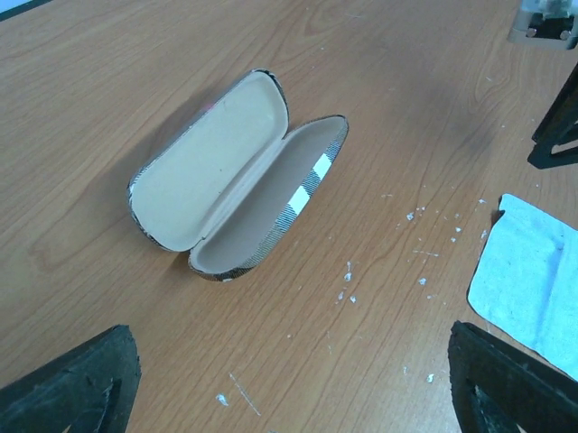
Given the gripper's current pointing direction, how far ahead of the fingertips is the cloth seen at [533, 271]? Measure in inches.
7.0 in
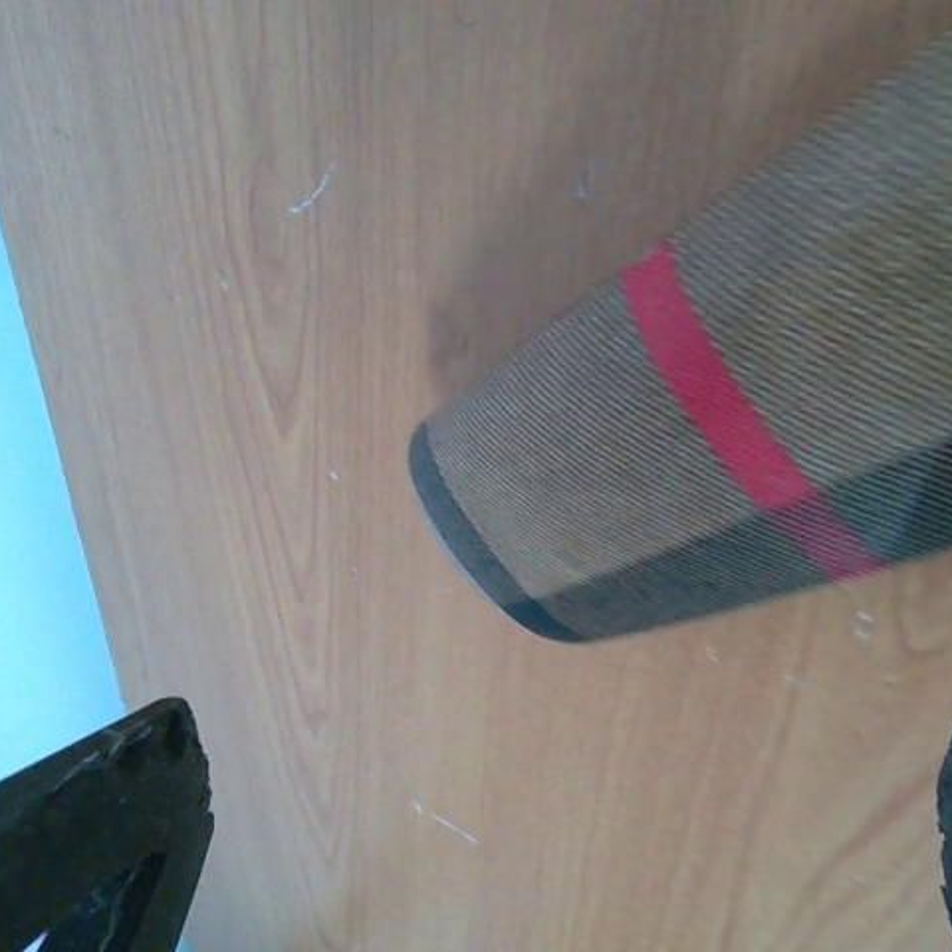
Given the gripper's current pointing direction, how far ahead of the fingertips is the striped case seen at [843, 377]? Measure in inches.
0.9 in
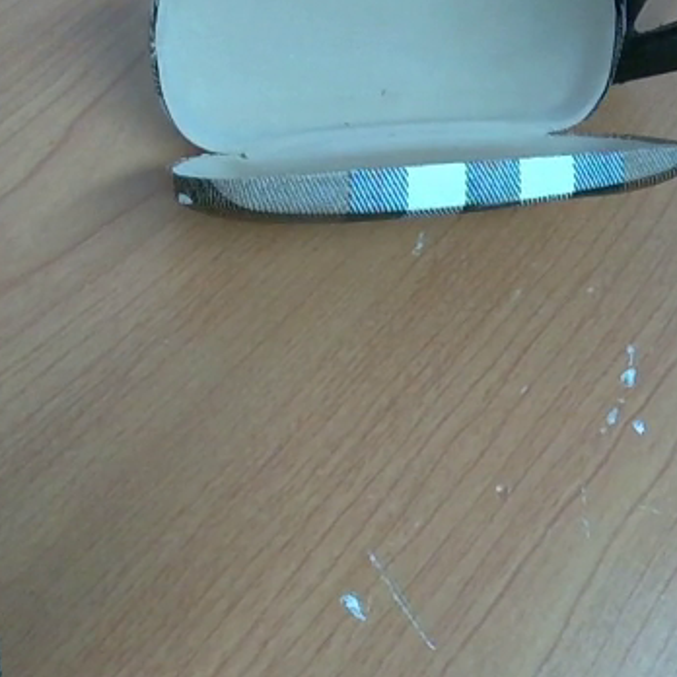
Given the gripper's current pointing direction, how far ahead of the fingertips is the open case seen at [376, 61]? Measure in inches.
7.7 in
